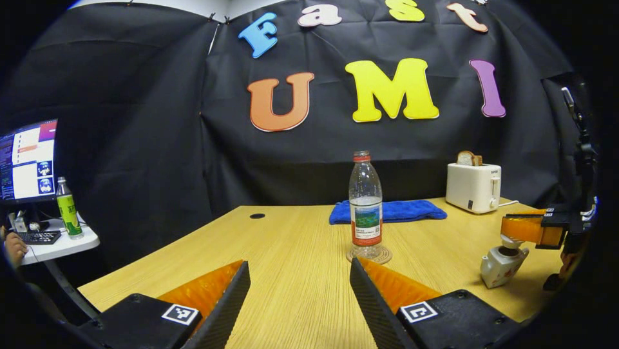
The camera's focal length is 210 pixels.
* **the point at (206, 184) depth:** 29.8 inches
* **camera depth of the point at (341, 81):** 26.4 inches
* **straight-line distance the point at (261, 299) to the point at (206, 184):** 25.9 inches
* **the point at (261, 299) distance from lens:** 8.6 inches
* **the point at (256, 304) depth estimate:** 8.1 inches
